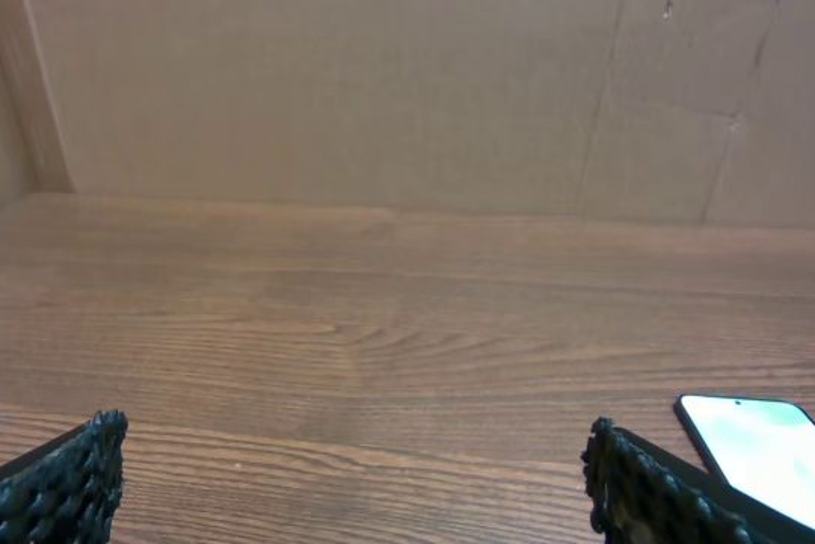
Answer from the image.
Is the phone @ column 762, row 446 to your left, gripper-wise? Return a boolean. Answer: False
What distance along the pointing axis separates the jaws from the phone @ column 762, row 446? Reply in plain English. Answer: Along the tool axis, the phone @ column 762, row 446 sits beyond the tool tip by 5.7 inches.
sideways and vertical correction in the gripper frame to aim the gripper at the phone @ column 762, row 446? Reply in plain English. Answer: To line the gripper up with the phone @ column 762, row 446 in its own frame, it should move 9.5 inches to the right and 5.8 inches down.
